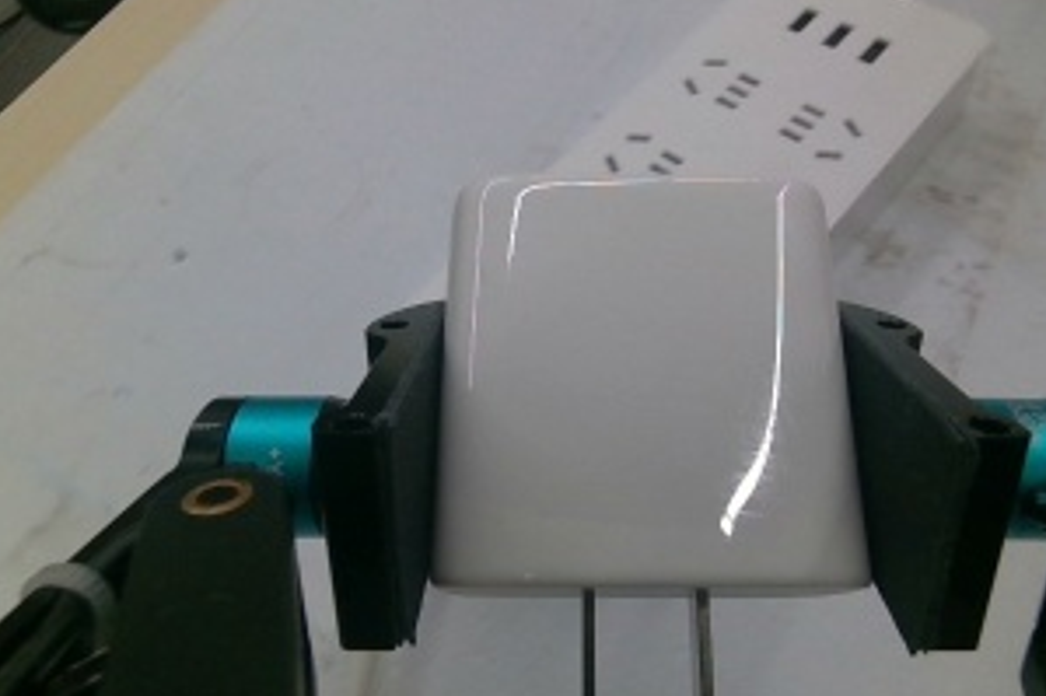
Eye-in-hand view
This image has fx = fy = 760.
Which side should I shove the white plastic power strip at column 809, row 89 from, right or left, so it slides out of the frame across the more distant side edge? Right
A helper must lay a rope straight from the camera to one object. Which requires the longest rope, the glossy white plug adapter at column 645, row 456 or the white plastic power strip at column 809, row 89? The white plastic power strip
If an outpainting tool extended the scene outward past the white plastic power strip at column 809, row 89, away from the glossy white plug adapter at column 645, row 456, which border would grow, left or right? Right
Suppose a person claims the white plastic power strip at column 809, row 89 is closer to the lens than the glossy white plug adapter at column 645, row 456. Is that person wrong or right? Wrong
